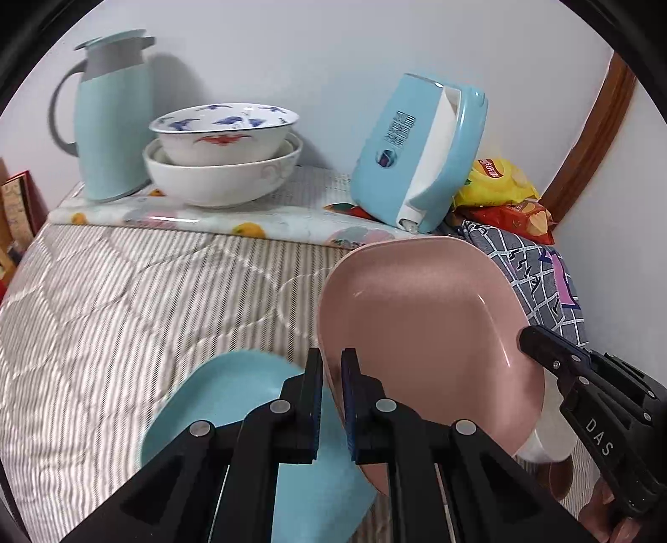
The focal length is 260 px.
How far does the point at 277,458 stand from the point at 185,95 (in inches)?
17.70

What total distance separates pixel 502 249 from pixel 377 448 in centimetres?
31.7

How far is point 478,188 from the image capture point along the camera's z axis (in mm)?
345

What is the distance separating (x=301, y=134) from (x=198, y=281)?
0.28 meters

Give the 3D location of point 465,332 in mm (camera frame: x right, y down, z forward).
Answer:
(90, 40, 157)

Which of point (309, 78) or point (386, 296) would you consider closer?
point (386, 296)

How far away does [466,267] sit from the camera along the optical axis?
167 millimetres

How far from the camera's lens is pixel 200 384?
14.4 centimetres

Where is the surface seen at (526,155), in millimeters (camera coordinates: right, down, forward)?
(406, -254, 395)

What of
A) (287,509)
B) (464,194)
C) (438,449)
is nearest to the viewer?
(438,449)

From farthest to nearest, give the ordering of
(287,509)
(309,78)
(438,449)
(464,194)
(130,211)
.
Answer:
(464,194) > (309,78) > (130,211) > (287,509) > (438,449)

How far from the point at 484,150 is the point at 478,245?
0.26 metres

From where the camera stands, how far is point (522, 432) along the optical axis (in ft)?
0.35

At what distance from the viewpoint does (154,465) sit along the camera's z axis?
42 mm

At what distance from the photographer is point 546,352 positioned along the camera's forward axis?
0.11 meters

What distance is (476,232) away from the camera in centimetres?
28.6

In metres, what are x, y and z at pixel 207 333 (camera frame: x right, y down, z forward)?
(-0.105, 0.050, 0.193)

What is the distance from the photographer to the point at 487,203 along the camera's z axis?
1.161 ft

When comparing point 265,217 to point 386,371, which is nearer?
point 386,371

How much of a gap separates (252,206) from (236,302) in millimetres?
124

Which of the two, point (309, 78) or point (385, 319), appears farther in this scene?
point (309, 78)

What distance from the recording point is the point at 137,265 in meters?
0.21

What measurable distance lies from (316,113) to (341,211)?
0.556 ft
